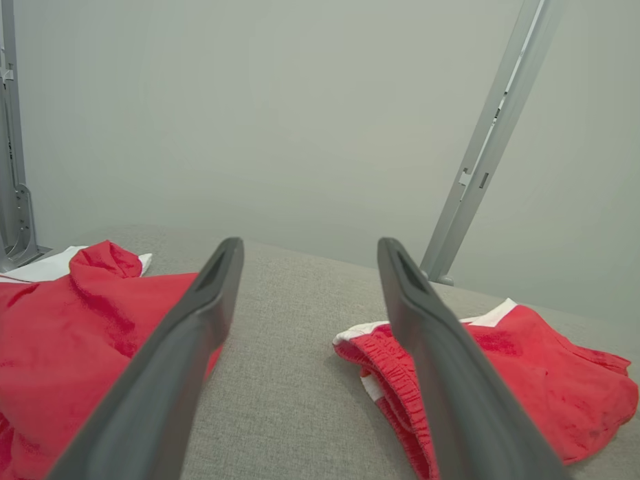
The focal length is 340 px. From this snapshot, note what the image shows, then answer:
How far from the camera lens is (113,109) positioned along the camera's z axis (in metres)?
0.68

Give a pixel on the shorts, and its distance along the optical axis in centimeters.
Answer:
[546, 377], 29.4 centimeters

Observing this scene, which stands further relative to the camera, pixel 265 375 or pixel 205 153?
pixel 205 153

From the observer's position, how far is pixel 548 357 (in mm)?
327

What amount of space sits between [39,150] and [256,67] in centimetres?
54.2

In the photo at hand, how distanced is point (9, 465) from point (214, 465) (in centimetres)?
11.0

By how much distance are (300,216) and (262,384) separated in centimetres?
54.1

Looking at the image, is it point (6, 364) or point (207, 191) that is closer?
point (6, 364)

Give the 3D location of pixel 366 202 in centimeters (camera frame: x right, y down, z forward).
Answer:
(10.5, -8.6, 76.3)

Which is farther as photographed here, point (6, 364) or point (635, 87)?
point (635, 87)

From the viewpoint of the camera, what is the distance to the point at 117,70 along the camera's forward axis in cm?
64.6

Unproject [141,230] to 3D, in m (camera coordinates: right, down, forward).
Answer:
(-0.258, -0.015, 0.468)

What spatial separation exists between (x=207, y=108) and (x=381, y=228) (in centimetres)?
46.5

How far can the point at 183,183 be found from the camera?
748 mm

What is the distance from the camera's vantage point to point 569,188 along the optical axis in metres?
0.74

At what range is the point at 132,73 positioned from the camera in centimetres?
64.9

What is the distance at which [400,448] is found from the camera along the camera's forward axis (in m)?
0.25

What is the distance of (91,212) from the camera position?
778 millimetres
